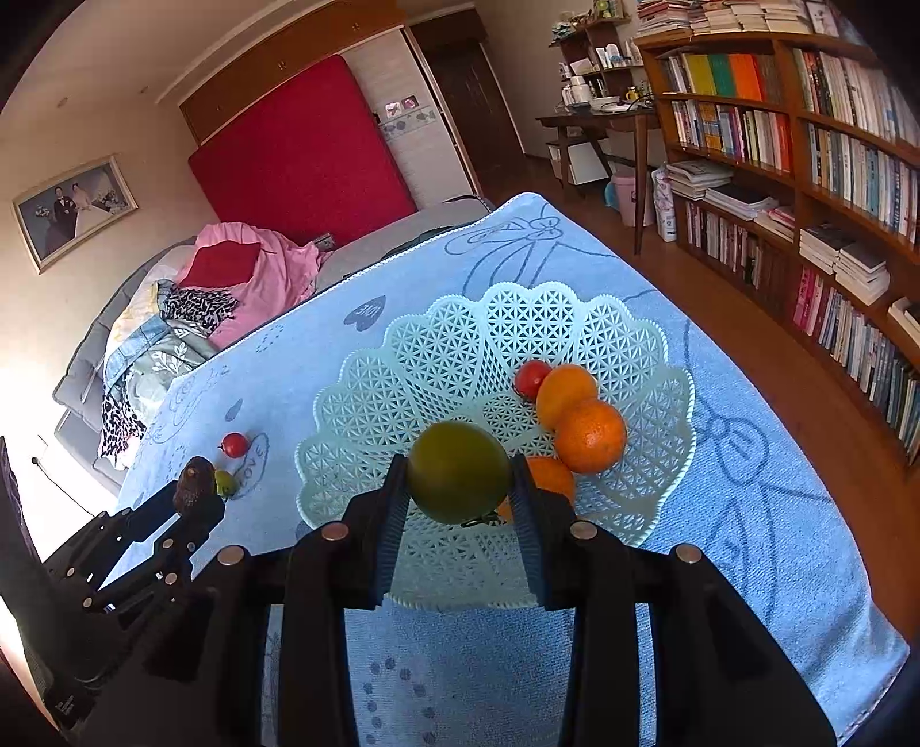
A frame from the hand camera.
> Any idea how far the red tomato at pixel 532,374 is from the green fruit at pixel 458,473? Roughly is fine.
13 centimetres
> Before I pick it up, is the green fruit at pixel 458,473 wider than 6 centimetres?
Nope
